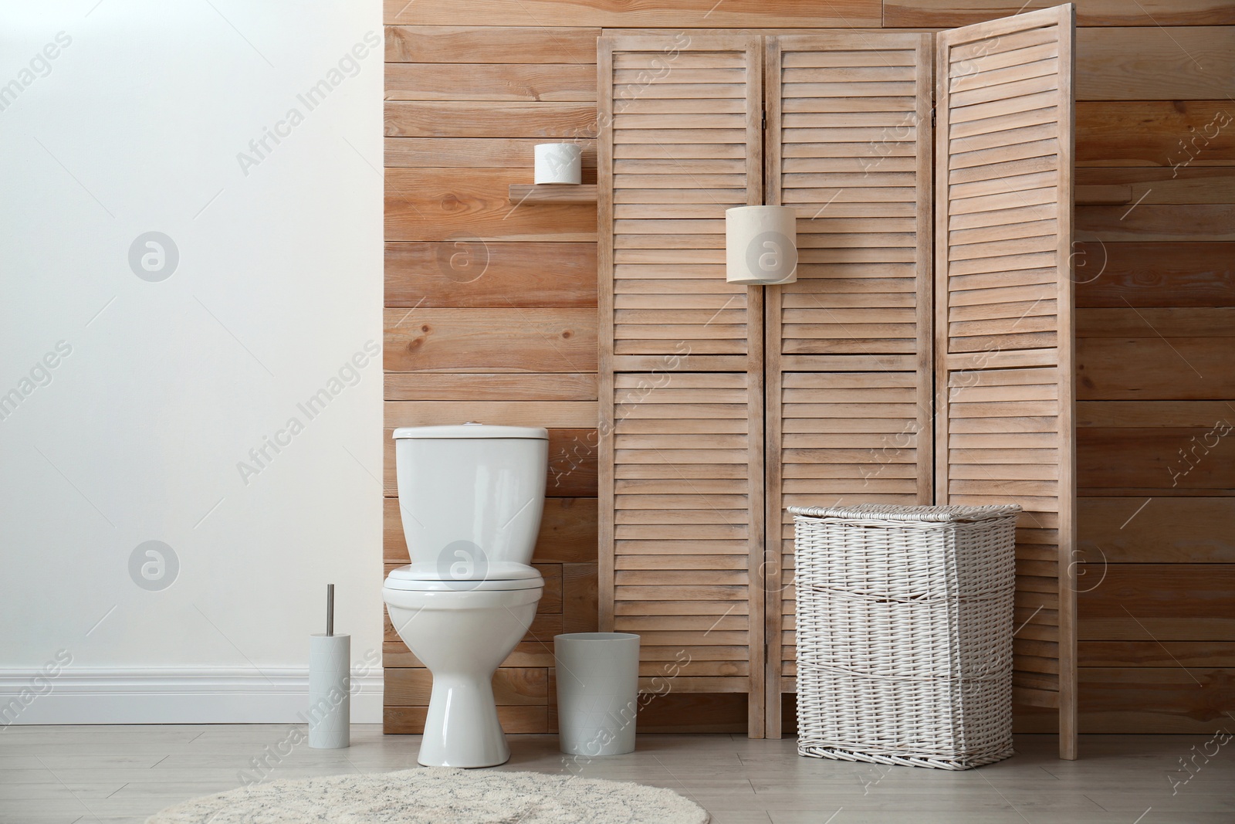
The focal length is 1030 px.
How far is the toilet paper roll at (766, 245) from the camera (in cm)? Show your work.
Endpoints: (761, 205), (761, 285)
Actual span ≈ 19.1 cm
Span in pixels = 285 - 205 = 80 px
Depth = focal length * actual span / span in pixels = 1030 * 19.1 / 80 = 245.9 cm
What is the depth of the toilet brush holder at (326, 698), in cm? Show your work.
Endpoints: (330, 636), (328, 748)
Actual span ≈ 26.7 cm
Span in pixels = sqrt((330 - 328)^2 + (748 - 636)^2) = 112 px
Depth = focal length * actual span / span in pixels = 1030 * 26.7 / 112 = 245.5 cm
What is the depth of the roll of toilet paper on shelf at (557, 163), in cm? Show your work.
Endpoints: (534, 163), (581, 163)
Actual span ≈ 11.8 cm
Span in pixels = 581 - 534 = 47 px
Depth = focal length * actual span / span in pixels = 1030 * 11.8 / 47 = 258.6 cm
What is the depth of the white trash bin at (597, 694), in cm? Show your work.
Endpoints: (597, 632), (597, 755)
Actual span ≈ 28.5 cm
Span in pixels = 755 - 632 = 123 px
Depth = focal length * actual span / span in pixels = 1030 * 28.5 / 123 = 238.7 cm
